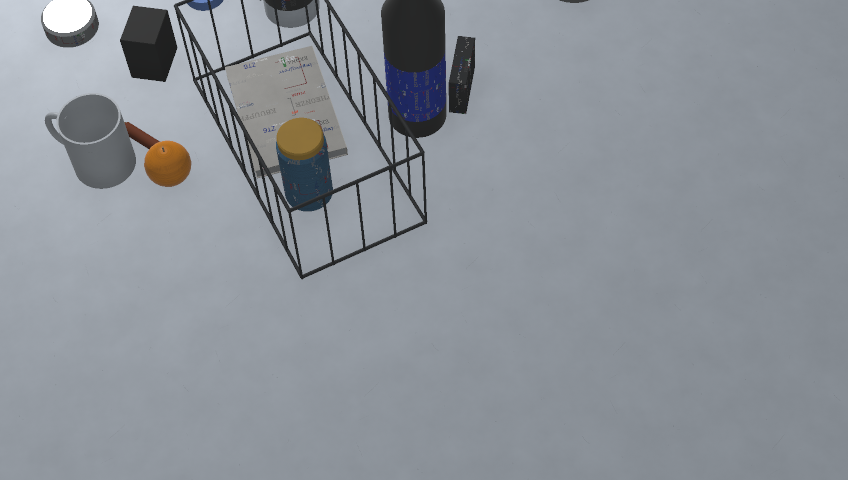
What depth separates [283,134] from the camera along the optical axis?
1.940 meters

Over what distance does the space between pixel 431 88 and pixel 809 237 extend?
57.8cm

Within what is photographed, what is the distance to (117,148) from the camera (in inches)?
79.50

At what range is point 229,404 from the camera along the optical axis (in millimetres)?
1884

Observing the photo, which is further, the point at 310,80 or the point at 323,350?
the point at 310,80

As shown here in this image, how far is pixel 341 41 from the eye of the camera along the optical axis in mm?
2211

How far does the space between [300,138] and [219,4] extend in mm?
429

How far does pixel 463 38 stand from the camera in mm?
2114

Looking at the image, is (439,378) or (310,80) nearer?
(439,378)

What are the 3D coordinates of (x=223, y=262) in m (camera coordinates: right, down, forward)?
(-0.285, 0.032, 2.001)

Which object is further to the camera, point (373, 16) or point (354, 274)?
point (373, 16)

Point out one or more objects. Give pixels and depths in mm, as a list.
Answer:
- can [69,22]: 2199 mm
- book [281,100]: 2128 mm

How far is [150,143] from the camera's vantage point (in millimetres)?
2093

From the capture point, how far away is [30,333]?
194.8 centimetres

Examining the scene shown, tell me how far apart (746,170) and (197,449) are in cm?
88.4

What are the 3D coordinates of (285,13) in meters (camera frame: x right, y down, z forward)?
(-0.216, -0.354, 2.200)

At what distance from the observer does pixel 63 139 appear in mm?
1993

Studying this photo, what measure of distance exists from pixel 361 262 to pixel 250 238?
6.54 inches
